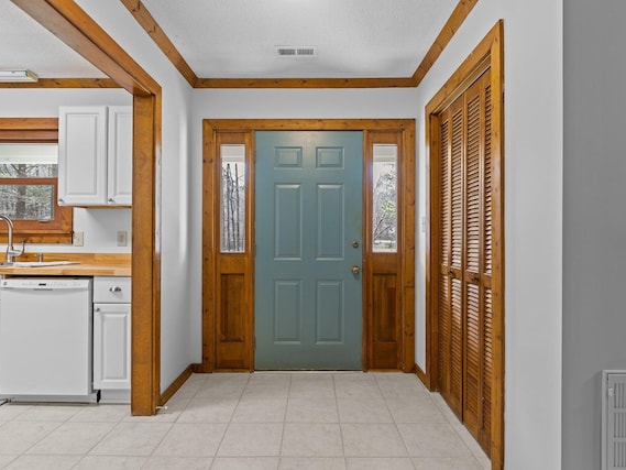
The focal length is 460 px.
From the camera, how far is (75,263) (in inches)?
150

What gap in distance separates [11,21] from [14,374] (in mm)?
2348

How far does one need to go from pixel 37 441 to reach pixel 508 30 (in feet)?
10.9

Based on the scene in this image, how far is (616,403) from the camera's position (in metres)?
1.59

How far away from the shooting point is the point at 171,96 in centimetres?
350

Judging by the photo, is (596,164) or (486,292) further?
(486,292)

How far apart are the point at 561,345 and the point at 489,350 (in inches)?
34.9

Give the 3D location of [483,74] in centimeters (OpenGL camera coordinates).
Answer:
(95, 89, -258)

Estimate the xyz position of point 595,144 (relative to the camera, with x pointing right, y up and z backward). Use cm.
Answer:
(99, 32, -163)

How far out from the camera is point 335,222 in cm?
412

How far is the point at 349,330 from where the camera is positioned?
162 inches

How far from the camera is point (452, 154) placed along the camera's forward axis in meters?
3.23

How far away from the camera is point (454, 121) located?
10.5ft

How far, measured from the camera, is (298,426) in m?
2.88

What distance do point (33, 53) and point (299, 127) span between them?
2.12m

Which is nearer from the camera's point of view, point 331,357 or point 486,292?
point 486,292

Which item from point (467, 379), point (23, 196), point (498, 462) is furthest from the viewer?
point (23, 196)

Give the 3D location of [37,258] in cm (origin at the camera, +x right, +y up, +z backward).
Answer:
(-233, -20, -390)

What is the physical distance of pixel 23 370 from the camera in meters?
3.16

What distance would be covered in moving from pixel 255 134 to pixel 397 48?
1411mm

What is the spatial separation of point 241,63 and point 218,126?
0.62 m

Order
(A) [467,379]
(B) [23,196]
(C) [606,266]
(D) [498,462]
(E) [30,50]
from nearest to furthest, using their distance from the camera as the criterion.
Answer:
1. (C) [606,266]
2. (D) [498,462]
3. (A) [467,379]
4. (E) [30,50]
5. (B) [23,196]

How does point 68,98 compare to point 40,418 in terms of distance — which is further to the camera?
point 68,98
